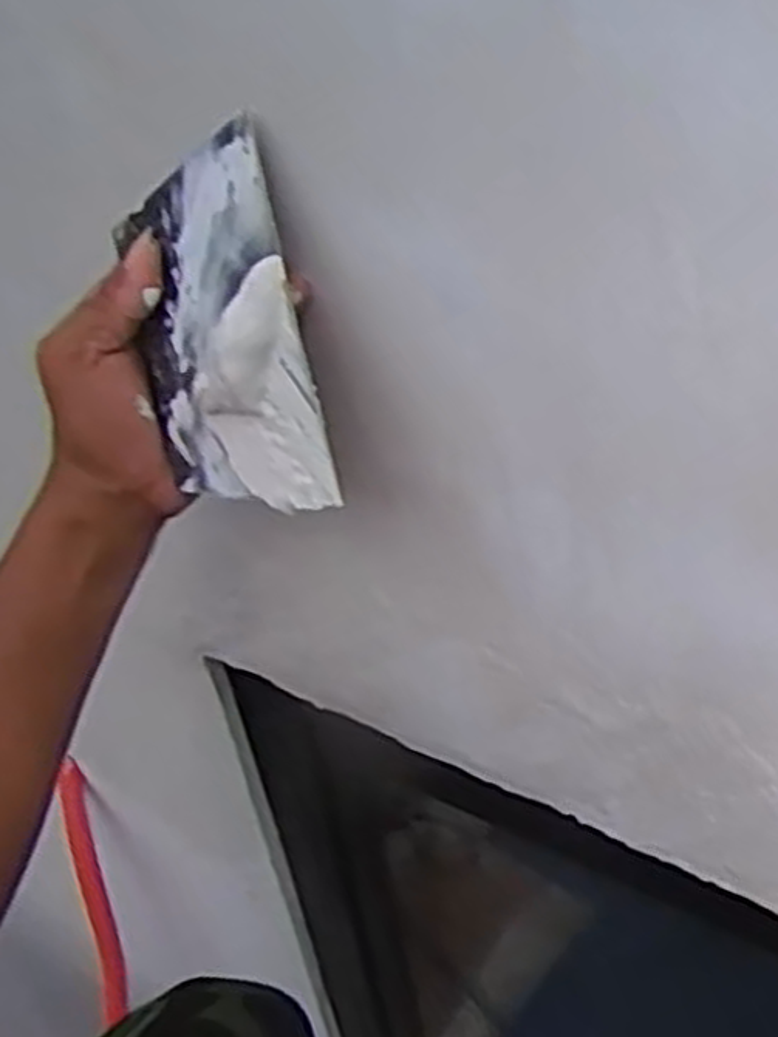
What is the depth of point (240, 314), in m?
0.426
